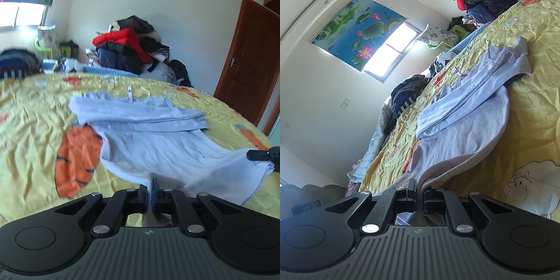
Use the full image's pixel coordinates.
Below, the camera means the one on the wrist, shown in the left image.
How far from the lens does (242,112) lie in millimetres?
2079

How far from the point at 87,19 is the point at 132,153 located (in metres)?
2.77

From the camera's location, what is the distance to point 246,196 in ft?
0.63

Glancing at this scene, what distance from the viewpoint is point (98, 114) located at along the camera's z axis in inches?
13.99

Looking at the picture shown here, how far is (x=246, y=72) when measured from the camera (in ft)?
5.89

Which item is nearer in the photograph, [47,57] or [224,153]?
[224,153]

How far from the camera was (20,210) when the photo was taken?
0.15 metres

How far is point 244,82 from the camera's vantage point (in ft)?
6.15

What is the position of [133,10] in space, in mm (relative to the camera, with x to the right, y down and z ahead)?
(-131, -1890, 1801)

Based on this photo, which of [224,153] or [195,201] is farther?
[224,153]

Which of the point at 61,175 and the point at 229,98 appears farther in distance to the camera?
the point at 229,98

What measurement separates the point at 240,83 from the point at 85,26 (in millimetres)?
2590

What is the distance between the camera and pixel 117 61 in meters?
1.50

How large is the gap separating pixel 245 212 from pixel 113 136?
0.28 m

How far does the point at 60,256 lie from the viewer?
0.132 ft

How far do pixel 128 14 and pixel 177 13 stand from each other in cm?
70.7

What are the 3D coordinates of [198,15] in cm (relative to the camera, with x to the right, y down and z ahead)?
(76.6, -173.0, 162.2)
